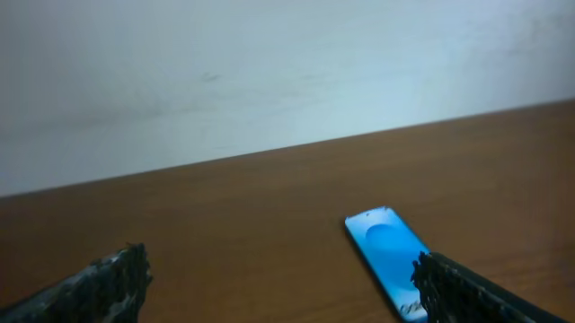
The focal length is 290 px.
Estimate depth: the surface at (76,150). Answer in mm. about 575 millimeters
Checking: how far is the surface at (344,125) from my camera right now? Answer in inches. about 25.3 inches
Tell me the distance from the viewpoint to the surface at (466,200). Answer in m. about 0.428 meters
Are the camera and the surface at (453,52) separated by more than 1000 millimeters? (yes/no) no
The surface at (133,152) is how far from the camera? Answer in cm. about 59.6 centimeters
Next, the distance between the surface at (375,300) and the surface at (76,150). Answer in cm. about 60.3 centimeters
